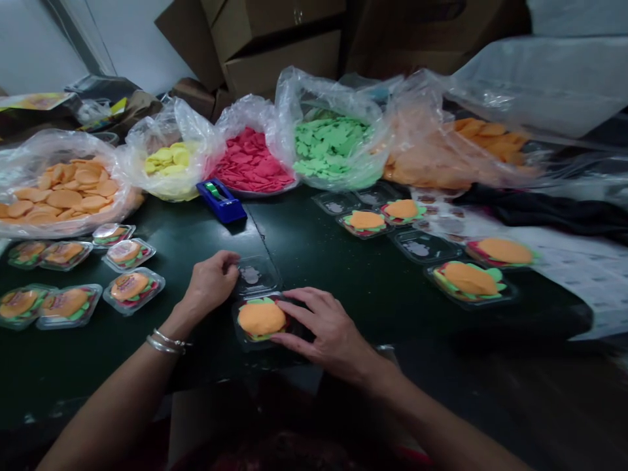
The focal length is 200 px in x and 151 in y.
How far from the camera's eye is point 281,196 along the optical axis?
562mm

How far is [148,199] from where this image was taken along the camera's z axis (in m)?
0.465

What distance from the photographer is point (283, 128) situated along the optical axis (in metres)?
0.505

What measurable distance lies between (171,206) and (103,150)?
0.246 meters

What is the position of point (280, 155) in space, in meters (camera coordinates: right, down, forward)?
(-0.081, -0.269, 0.519)

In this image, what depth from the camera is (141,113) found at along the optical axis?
2.273 ft

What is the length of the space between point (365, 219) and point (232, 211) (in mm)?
266

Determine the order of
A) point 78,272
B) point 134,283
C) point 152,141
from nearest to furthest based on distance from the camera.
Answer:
1. point 134,283
2. point 78,272
3. point 152,141

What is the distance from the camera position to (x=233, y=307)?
0.281 metres

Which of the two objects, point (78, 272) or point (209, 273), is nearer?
point (209, 273)

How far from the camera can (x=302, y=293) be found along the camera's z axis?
0.966ft

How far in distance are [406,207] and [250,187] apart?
13.34 inches

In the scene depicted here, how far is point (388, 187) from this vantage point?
57.0 cm

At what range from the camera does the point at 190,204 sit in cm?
51.0

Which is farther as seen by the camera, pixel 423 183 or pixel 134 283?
pixel 423 183

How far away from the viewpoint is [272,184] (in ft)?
1.659

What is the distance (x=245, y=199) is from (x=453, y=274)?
42.8 cm

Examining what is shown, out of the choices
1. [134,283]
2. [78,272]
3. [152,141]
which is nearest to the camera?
[134,283]

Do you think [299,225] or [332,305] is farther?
[299,225]

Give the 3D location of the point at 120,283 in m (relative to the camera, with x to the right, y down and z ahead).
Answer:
(-0.303, 0.105, 0.251)

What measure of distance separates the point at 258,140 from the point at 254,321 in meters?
0.658

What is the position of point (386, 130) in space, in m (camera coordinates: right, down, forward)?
(0.153, -0.313, 0.545)

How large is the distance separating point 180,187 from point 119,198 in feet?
0.482
